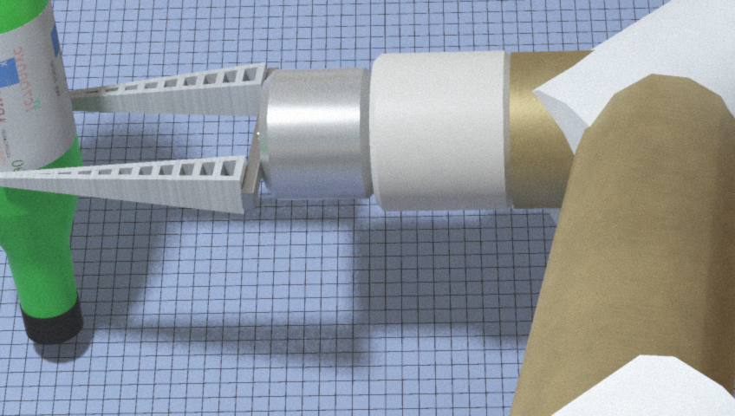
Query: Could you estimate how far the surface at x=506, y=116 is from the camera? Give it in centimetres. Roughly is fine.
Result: Roughly 91 cm.
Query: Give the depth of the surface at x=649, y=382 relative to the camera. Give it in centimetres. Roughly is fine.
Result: I'd estimate 59 cm.
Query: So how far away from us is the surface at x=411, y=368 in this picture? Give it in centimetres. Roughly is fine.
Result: It's 104 cm away.
